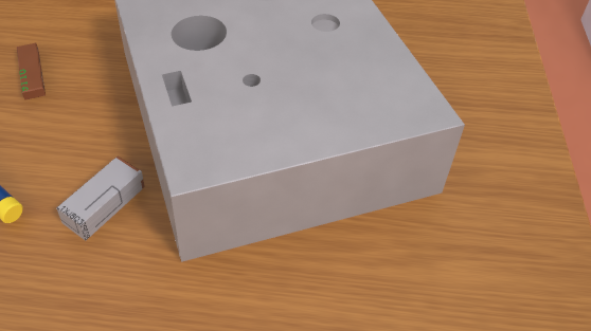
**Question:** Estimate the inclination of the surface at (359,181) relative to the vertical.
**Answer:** approximately 0°

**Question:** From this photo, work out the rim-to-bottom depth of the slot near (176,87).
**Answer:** approximately 15 millimeters

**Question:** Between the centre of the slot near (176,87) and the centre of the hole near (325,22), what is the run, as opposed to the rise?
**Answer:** approximately 114 millimeters

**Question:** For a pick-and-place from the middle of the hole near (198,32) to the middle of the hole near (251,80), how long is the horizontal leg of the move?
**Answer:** approximately 58 millimeters

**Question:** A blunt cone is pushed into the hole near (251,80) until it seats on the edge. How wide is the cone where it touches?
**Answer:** approximately 11 millimeters

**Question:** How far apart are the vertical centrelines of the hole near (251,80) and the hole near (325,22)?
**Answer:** approximately 75 millimeters

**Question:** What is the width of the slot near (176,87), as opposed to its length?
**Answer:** approximately 12 millimeters

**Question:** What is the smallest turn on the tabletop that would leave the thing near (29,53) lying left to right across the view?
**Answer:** approximately 69°

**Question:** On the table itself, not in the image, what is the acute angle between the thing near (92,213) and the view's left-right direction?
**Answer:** approximately 55°

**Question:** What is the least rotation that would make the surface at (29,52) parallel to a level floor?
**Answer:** approximately 0°

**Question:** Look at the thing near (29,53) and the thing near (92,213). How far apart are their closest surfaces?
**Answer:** approximately 99 millimeters

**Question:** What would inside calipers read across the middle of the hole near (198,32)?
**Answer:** approximately 37 millimeters

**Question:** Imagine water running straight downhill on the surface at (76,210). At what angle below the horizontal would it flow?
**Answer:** approximately 0°

